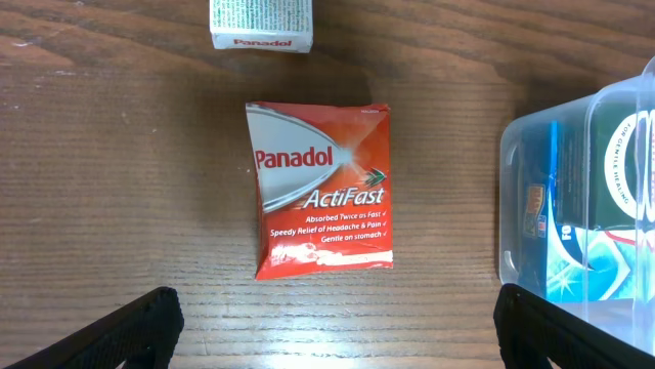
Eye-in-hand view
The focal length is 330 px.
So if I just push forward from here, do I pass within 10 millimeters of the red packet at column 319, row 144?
No
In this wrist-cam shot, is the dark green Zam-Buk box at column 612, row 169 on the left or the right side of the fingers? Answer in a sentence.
Horizontally, the dark green Zam-Buk box is offset from the gripper to the right.
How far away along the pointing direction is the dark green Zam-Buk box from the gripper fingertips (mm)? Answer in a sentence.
The fingertips would draw level with the dark green Zam-Buk box after a forward move of 72 millimeters.
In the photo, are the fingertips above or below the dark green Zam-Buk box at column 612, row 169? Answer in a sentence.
The fingertips appear below the dark green Zam-Buk box at column 612, row 169 in the photo.
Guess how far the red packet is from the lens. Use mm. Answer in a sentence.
Looking through the camera, the red packet is about 154 millimeters away.
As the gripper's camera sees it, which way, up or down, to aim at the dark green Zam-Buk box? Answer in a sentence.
To face the dark green Zam-Buk box head-on, the arm should shift in its camera frame up.
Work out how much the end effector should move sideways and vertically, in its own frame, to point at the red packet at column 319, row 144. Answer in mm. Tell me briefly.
You'd move 4 millimeters left and 21 millimeters up.
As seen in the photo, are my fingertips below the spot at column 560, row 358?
No.
